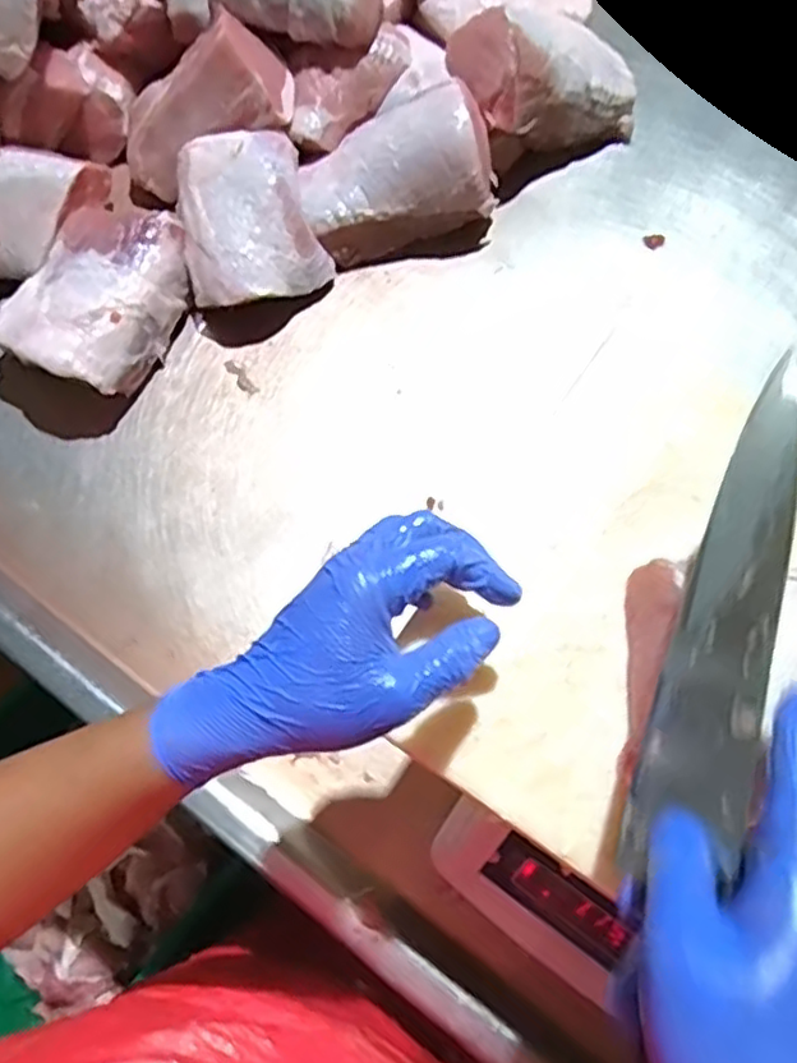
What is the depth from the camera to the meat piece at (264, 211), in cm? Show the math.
Opposite edges: (255, 131), (255, 301)
Physical size across the view ≈ 15.4 cm
Apparent size = 301 - 131 = 170 px
Focal length ≈ 770 px
Distance = focal length · physical size / apparent size = 770 · 15.4 / 170 = 69.8 cm
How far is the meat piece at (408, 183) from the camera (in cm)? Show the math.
Opposite edges: (305, 220), (488, 138)
Physical size across the view ≈ 18.5 cm
Apparent size = √((488 - 305)² + (220 - 138)²) = 201 px
Distance = focal length · physical size / apparent size = 770 · 18.5 / 201 = 70.9 cm
